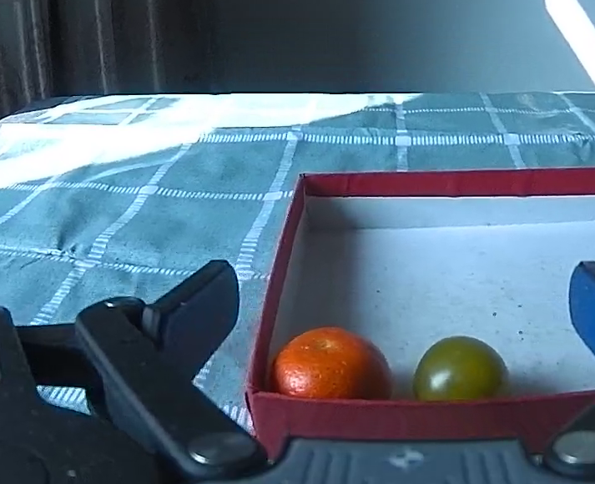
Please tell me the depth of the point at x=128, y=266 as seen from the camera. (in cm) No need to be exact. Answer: 34 cm
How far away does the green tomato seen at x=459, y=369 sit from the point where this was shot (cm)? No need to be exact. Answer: 21 cm
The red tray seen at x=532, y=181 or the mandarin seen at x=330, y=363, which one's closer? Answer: the mandarin
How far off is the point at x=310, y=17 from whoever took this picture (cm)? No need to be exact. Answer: 122 cm
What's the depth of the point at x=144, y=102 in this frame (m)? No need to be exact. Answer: 0.66 m
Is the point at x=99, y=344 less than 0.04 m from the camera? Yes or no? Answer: no
